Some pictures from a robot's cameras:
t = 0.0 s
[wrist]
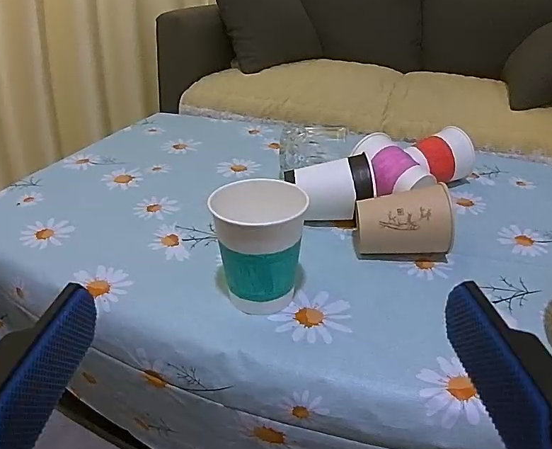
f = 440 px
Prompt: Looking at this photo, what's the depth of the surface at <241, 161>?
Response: It's roughly 62 centimeters from the lens.

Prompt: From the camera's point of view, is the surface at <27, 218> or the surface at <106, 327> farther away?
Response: The surface at <27, 218> is farther.

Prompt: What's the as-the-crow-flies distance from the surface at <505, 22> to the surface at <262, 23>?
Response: approx 79 centimeters

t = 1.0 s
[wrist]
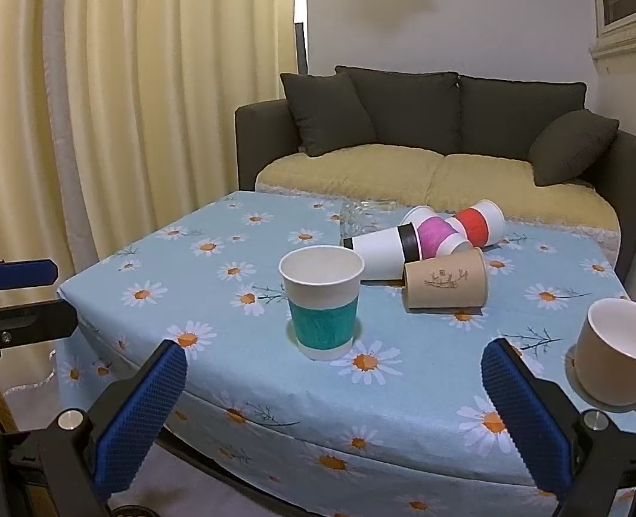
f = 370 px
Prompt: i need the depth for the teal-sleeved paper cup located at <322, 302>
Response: It's 30 centimeters away.

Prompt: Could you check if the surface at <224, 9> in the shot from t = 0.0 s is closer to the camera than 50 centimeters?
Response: no

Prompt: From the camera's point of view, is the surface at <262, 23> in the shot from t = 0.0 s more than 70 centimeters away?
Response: yes

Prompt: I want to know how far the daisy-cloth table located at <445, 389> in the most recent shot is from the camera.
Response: The camera is 29 centimeters from the daisy-cloth table located at <445, 389> in the most recent shot.

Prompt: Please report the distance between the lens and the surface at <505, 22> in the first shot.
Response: The surface at <505, 22> in the first shot sits about 114 centimeters away.

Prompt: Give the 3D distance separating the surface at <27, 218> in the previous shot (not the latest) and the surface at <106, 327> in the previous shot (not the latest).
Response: Somewhere around 22 centimeters.

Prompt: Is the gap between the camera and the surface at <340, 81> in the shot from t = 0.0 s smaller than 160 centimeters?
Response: yes

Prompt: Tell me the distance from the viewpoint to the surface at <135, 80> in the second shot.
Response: Looks like 92 centimeters.

